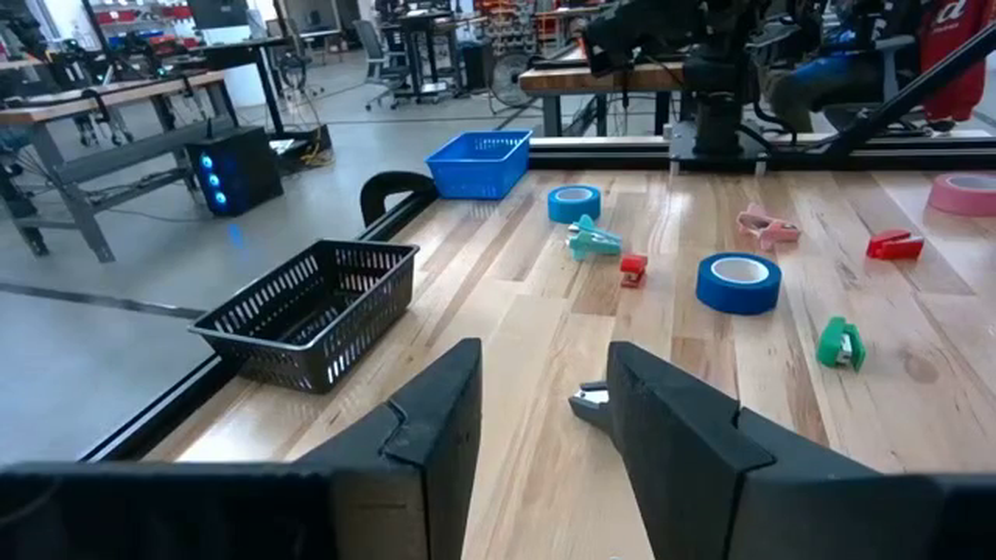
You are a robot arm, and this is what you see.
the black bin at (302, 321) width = 168 mm.
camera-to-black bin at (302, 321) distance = 451 mm.
